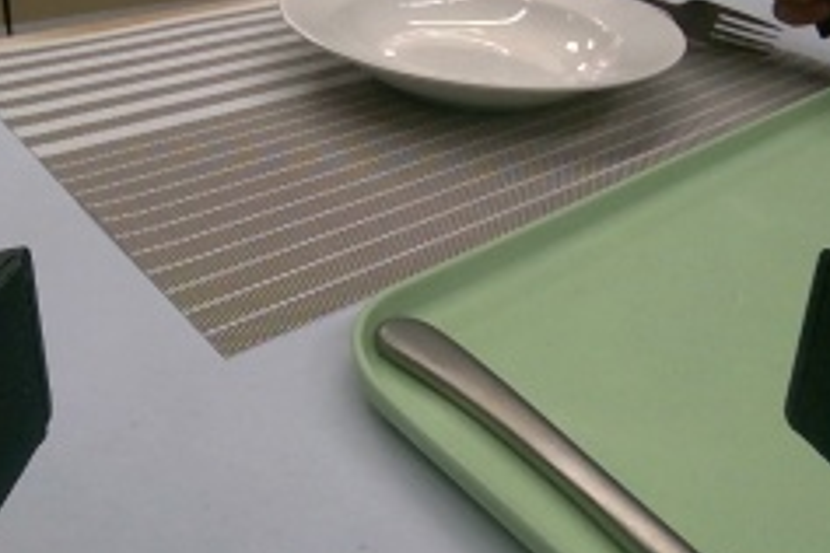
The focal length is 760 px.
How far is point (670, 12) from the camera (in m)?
0.482
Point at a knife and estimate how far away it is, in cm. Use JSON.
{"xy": [415, 344], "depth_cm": 22.2}
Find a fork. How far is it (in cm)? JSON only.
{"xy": [716, 26], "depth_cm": 48.8}
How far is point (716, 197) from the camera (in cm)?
31.9
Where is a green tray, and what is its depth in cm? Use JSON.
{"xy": [628, 306], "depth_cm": 25.5}
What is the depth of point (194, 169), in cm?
32.3
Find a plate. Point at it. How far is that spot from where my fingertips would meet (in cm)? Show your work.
Where the fingertips would meet: at (403, 276), depth ~ 11.2 cm
Plate: at (481, 36), depth ~ 46.4 cm
Forward = object depth - fingertip depth = 46.4 - 11.2 = 35.2 cm
Right of the fingertips ~ 7.9 cm
Down from the fingertips ~ -14.0 cm
Straight-line distance = sqrt(forward**2 + right**2 + down**2) = sqrt(35.2**2 + 7.9**2 + (-14.0)**2) = 38.7 cm
